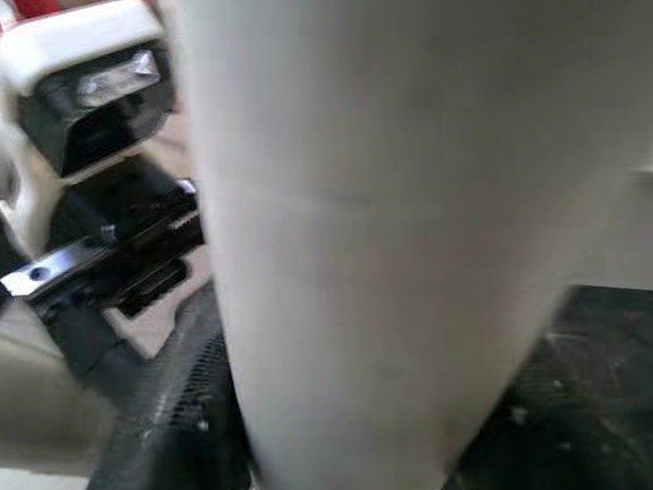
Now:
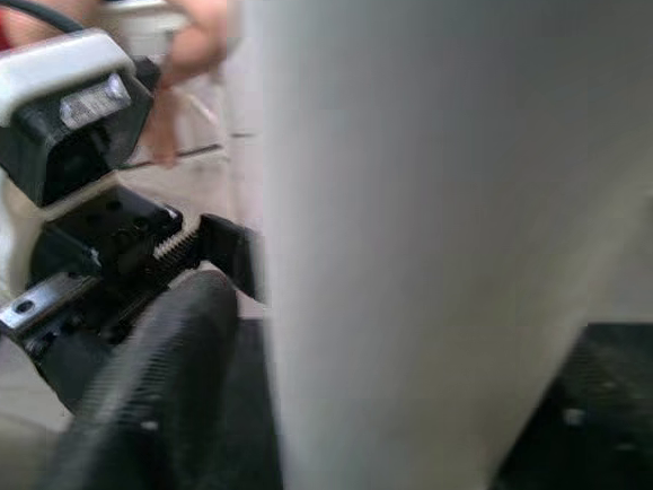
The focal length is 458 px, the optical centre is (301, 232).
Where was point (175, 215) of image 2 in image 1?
moved
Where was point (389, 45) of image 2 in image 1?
out of view
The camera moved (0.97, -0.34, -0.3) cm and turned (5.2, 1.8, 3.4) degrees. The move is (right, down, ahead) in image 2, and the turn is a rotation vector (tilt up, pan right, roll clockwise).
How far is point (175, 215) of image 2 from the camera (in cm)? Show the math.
Same point in image 1: it moved, so can't triangulate
Depth: about 18.2 cm
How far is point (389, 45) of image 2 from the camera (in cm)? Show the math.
Same point in image 1: out of view, so can't triangulate
Depth: about 4.0 cm
